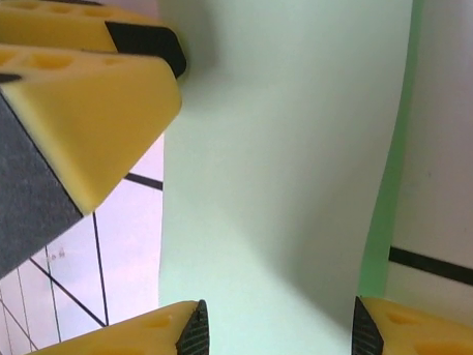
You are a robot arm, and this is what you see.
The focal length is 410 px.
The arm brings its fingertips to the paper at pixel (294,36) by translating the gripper zero centimetres right, six centimetres up and four centimetres forward.
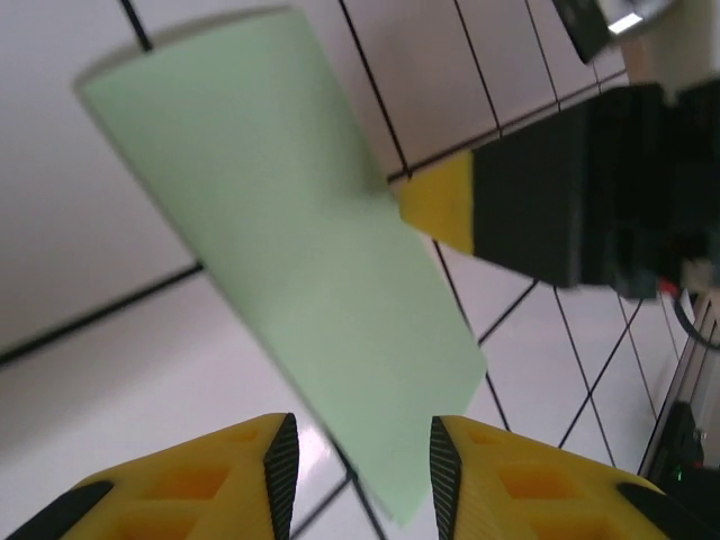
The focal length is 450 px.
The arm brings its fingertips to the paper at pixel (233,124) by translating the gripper five centimetres left, five centimetres up and ten centimetres forward.
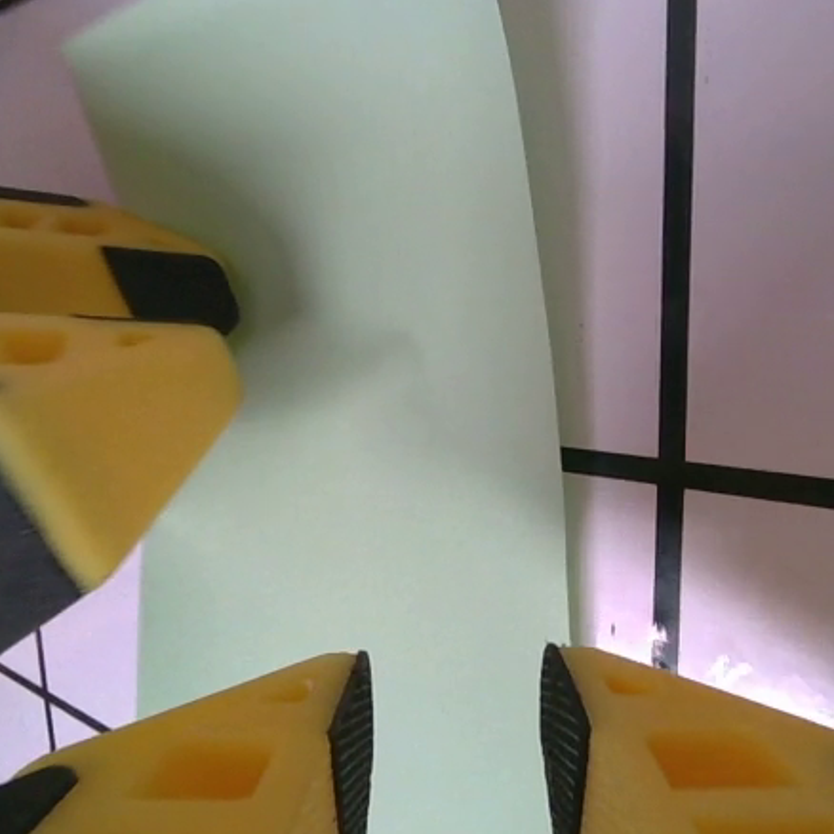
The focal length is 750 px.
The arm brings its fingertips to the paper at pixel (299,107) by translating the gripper three centimetres left, six centimetres up and eight centimetres forward.
